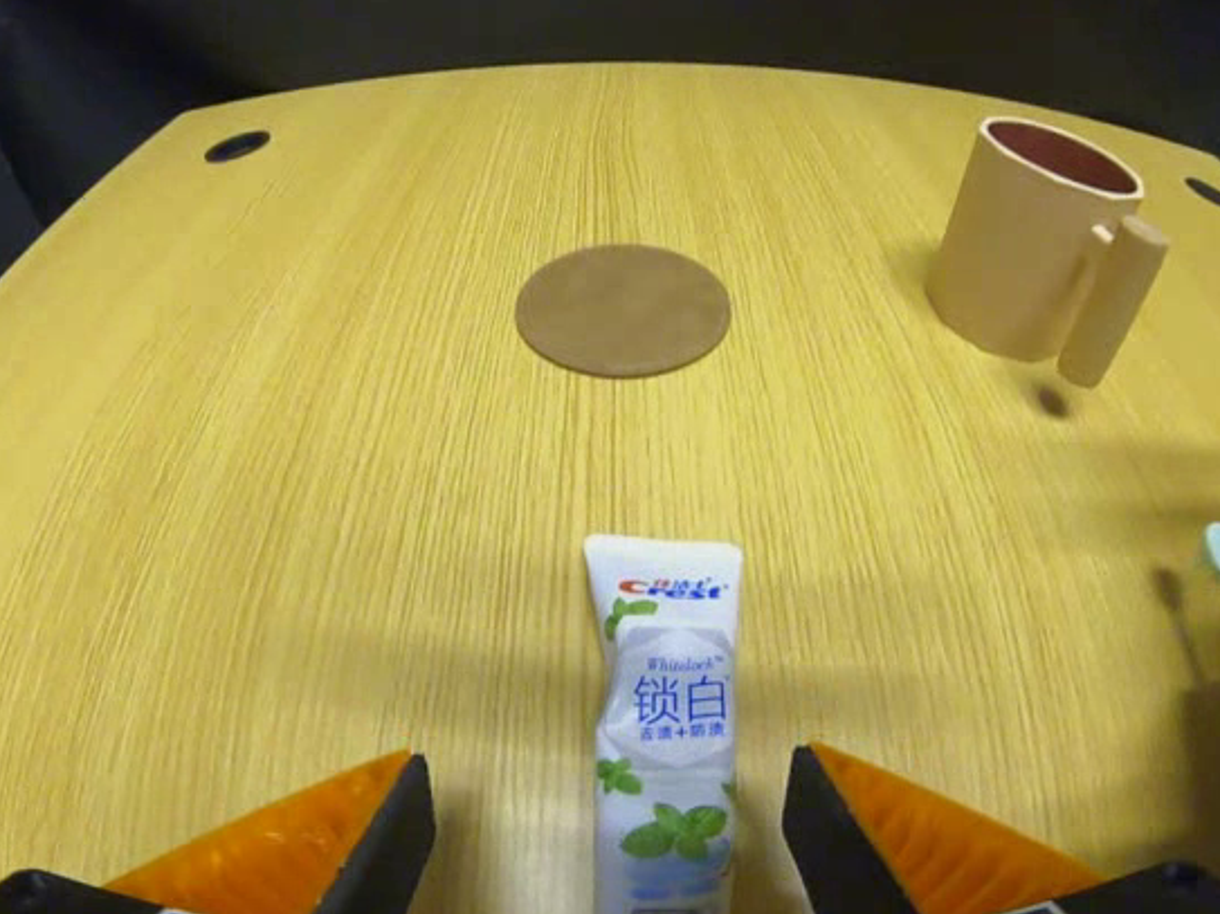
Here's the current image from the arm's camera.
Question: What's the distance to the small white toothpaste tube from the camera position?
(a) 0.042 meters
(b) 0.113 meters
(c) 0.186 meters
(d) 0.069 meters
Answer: c

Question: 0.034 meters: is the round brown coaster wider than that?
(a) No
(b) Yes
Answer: b

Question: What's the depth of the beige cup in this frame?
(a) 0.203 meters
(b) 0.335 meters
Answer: a

